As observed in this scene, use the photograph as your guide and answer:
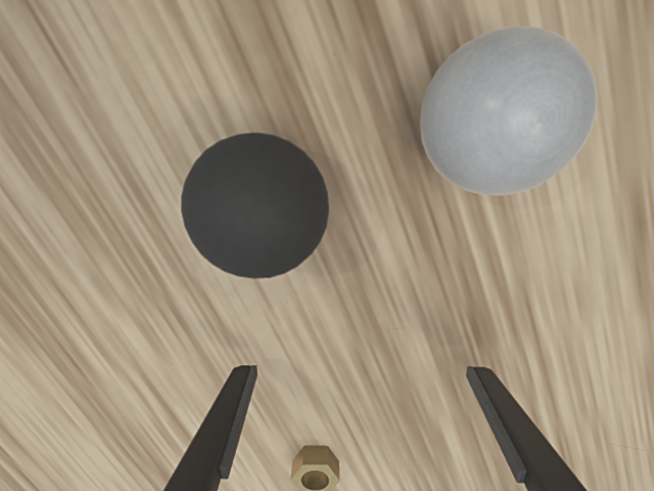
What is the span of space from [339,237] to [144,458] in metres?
0.144

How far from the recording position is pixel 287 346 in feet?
0.500

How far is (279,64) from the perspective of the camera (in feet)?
0.381

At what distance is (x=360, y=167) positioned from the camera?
12.7 cm

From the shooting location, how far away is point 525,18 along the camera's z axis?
11.1 centimetres

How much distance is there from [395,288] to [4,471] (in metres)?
0.208

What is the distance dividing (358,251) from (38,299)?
12.8cm

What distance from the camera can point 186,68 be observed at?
11.7 cm

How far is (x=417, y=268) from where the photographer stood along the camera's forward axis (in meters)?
0.140

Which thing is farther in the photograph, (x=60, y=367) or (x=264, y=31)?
(x=60, y=367)

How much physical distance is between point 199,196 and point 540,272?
4.92 inches

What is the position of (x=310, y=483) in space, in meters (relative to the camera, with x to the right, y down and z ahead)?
(-0.008, 0.110, 0.170)

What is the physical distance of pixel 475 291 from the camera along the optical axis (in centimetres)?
14.3

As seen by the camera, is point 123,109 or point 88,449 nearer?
point 123,109

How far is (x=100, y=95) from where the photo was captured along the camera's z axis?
0.393ft

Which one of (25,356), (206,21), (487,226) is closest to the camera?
(206,21)

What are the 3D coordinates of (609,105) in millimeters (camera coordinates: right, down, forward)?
(92, -45, 120)

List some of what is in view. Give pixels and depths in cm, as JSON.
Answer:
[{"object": "ball", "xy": [254, 206], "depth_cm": 8.9}, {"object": "nut", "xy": [315, 461], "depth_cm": 16.3}]
